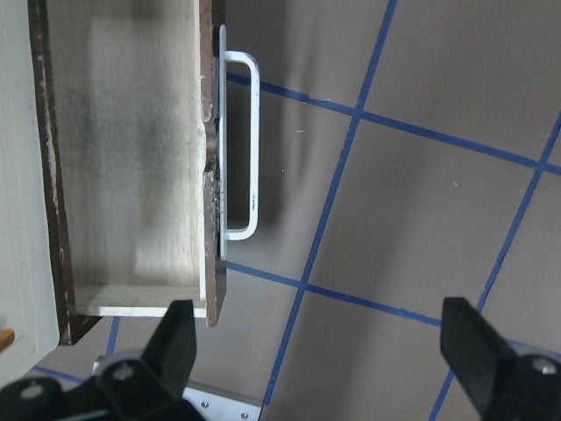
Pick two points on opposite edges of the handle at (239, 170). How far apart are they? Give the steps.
Physical size ≈ 16.4 cm
Opposite edges: (239, 52), (239, 239)
Size in the image = 239 - 52 = 187 px
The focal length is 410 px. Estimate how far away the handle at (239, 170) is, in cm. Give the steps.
Depth = focal length · physical size / size in the image = 410 · 16.4 / 187 = 36.0 cm
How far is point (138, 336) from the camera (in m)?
0.583
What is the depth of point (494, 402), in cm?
8.5
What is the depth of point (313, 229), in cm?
53.8
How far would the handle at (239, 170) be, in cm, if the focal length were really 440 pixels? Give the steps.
Depth = focal length · physical size / size in the image = 440 · 16.4 / 187 = 38.6 cm
